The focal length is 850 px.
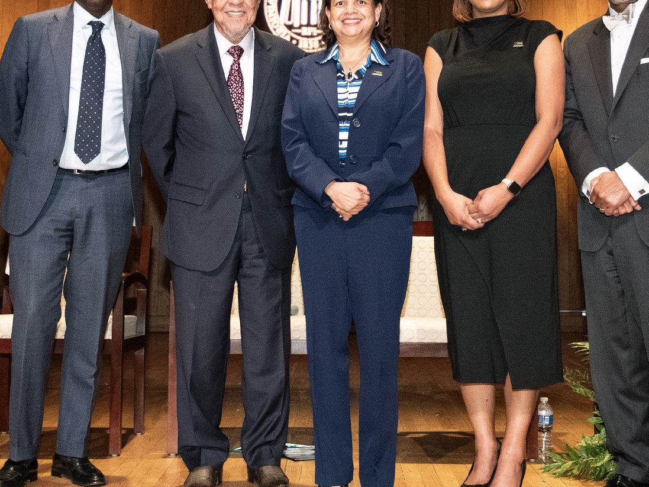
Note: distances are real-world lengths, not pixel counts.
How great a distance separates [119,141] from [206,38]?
0.50 metres

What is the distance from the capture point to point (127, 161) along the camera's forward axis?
311 centimetres

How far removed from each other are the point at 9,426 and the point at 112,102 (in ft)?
3.87

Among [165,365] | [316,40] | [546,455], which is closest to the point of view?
[546,455]

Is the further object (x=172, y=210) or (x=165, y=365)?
(x=165, y=365)

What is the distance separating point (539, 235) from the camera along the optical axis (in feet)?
8.66

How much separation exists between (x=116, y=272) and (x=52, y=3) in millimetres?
5240

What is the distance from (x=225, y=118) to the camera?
111 inches

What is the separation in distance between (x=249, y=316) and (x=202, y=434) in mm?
423

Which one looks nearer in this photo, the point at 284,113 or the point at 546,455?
the point at 284,113

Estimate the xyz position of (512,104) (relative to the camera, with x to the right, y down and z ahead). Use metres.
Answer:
(0.59, -0.44, 2.66)

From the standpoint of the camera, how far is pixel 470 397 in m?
2.74

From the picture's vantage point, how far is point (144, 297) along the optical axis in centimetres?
410

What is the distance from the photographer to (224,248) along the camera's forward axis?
9.16 ft

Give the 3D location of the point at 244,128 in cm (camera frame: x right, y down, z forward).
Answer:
(-27, -39, 286)

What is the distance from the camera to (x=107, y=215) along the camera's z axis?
302 centimetres

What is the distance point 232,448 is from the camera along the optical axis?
3576mm

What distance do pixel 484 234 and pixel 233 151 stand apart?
0.87 metres

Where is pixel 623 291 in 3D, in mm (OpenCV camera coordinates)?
(950, 152, 2688)

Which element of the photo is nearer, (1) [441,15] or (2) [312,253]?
(2) [312,253]

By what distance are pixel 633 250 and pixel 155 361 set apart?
179 inches

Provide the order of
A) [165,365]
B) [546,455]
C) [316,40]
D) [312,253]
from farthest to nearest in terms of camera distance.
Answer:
[316,40] > [165,365] > [546,455] > [312,253]

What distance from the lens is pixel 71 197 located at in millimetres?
2987
